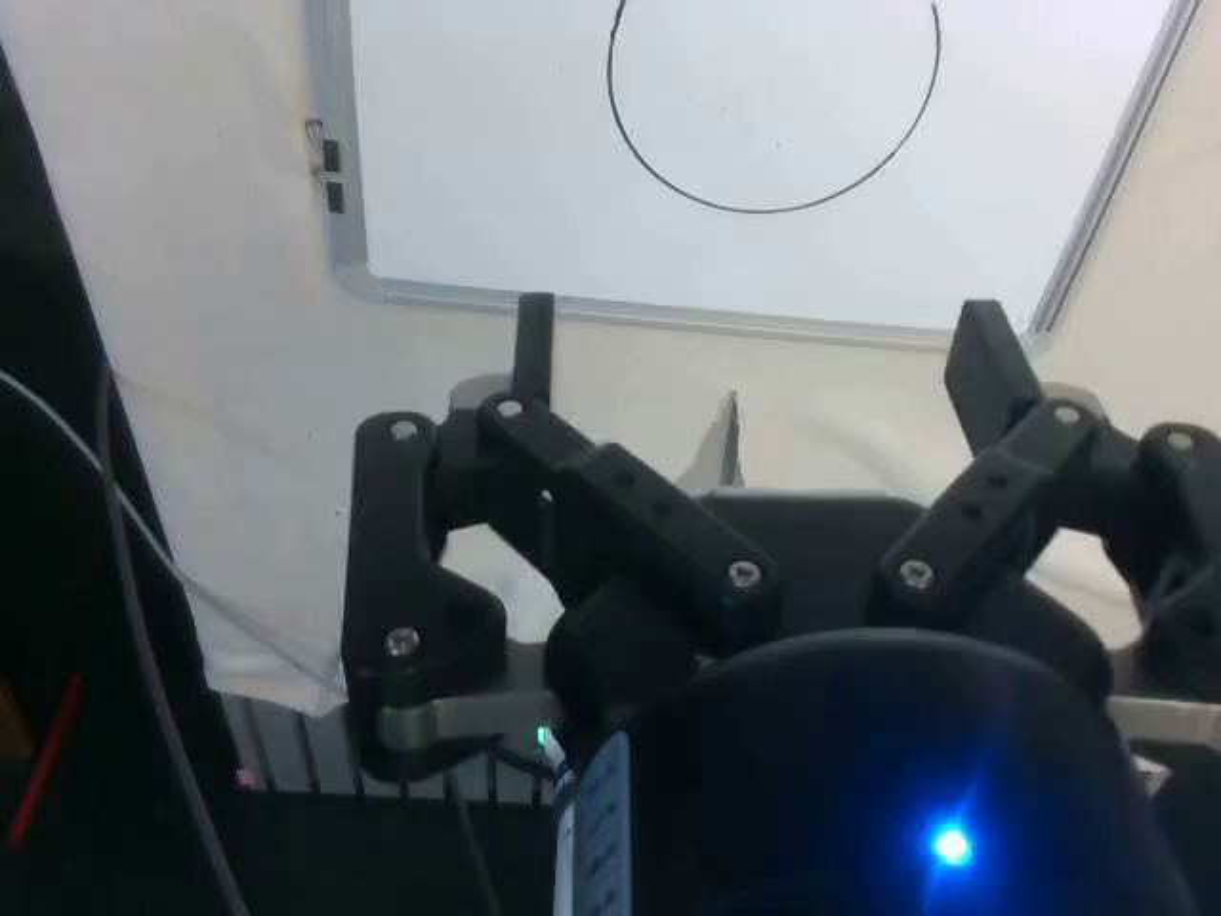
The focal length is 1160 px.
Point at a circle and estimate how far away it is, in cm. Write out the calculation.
Location: (760, 105)
Opposite edges: (611, 107), (926, 107)
Apparent size = 926 − 611 = 315 px
True size ≈ 14.7 cm
Depth = focal length × true size / apparent size = 1160 × 14.7 / 315 = 54.1 cm
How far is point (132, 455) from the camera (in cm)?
75.7
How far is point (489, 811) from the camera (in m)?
1.071
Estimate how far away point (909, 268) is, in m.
0.615
